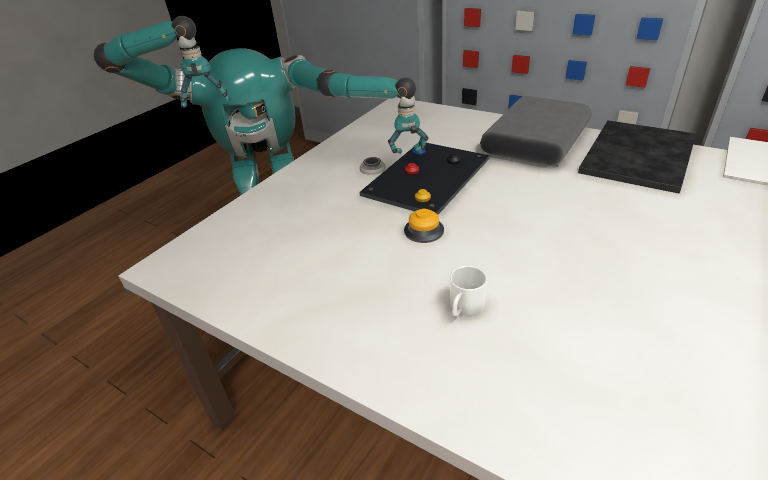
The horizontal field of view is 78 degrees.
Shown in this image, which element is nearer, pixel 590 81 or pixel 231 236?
pixel 231 236

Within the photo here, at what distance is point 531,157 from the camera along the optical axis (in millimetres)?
1743

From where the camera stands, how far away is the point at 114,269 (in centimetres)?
274.0

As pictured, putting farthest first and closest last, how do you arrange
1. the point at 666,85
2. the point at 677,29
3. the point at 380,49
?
the point at 380,49 > the point at 666,85 > the point at 677,29

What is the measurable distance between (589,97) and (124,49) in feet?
7.031

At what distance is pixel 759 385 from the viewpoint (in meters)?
0.980

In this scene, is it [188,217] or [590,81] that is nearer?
[590,81]

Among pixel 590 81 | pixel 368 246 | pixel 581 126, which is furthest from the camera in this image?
pixel 590 81

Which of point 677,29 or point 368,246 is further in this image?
point 677,29

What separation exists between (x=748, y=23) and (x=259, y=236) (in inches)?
85.72

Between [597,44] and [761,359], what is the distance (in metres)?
1.811

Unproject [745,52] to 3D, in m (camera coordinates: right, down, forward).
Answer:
(1.559, -0.808, 2.064)

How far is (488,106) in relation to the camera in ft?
9.312

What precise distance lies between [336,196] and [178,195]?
211.8cm

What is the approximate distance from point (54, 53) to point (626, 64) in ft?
14.032

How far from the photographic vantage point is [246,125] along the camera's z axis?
202.3 centimetres

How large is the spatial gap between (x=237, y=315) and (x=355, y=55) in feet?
7.791

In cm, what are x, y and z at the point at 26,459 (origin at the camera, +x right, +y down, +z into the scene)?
(-136.6, 83.8, 182.9)

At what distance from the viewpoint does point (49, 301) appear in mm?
2557

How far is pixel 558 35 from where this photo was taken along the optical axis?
2422 millimetres

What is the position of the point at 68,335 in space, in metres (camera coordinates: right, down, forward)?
(-1.544, 0.467, 2.344)

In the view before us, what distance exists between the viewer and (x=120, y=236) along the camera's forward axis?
9.867ft

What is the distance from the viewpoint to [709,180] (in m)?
1.603
